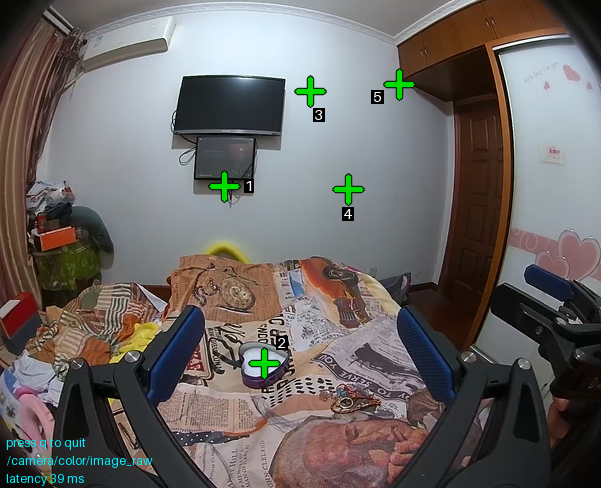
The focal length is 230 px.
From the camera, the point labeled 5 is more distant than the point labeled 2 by 4.0 ft.
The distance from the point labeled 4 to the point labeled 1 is 3.0 ft.
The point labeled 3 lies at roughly 4.8 ft from the camera.
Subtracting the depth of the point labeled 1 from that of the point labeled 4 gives 0.8 ft.
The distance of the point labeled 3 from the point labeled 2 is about 5.6 ft.
